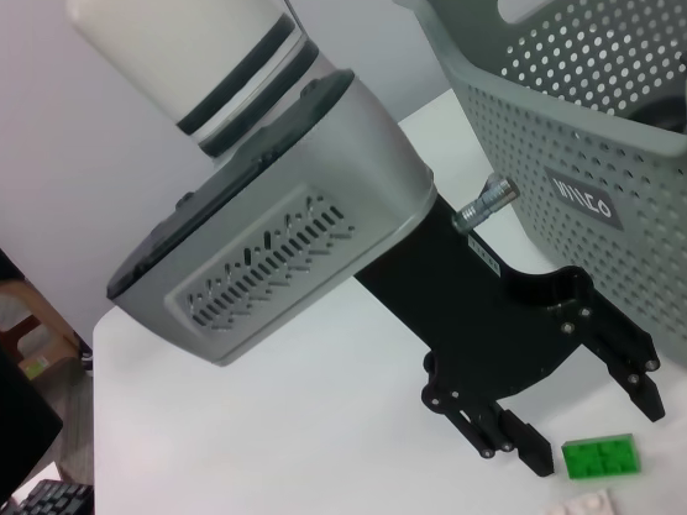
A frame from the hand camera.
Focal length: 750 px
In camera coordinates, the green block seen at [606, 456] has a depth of 13.7 in.
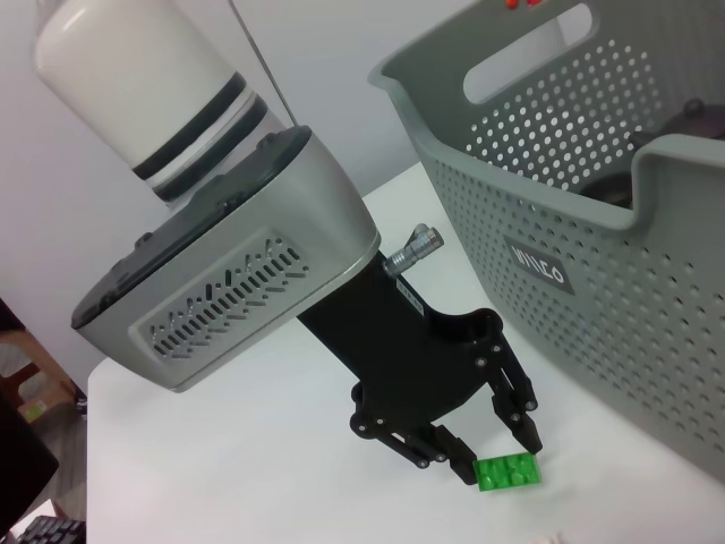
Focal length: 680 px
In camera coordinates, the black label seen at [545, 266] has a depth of 13.6 in.
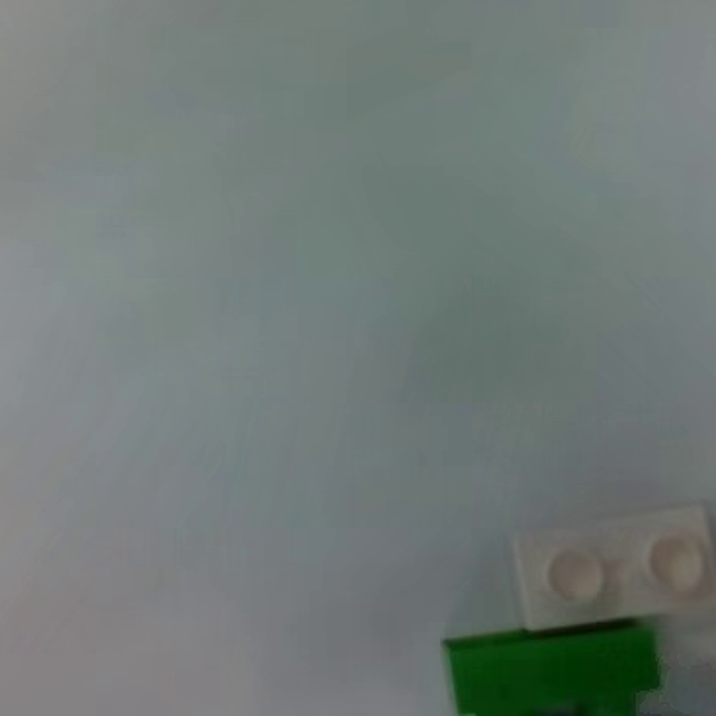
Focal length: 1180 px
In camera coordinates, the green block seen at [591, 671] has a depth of 7.1 in.
